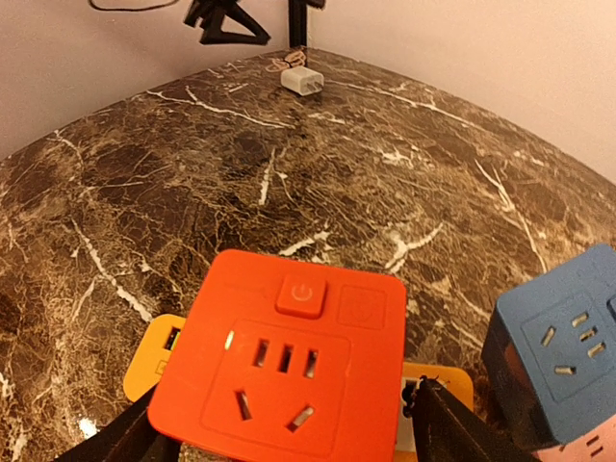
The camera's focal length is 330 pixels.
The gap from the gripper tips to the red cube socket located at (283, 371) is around 0.025 m.
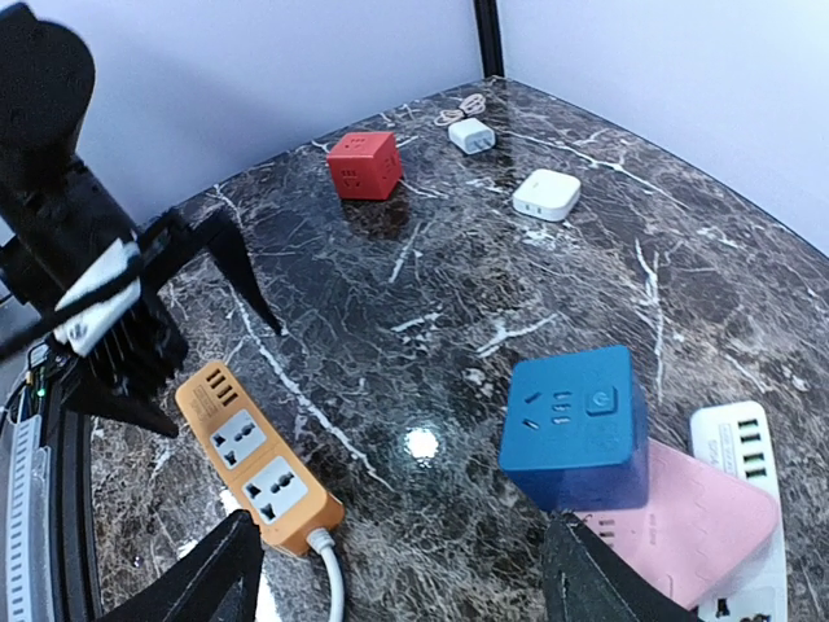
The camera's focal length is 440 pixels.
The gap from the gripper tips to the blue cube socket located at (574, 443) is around 0.102 m.
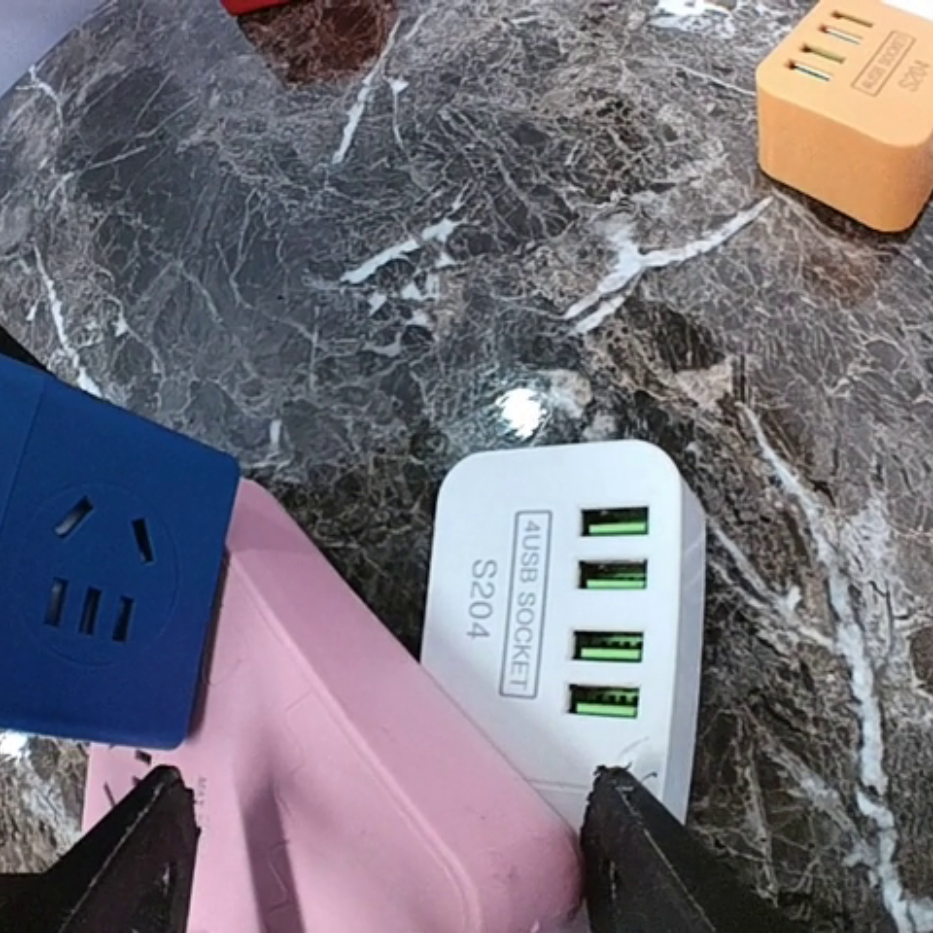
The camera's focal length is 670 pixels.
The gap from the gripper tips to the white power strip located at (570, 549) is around 0.054 m.
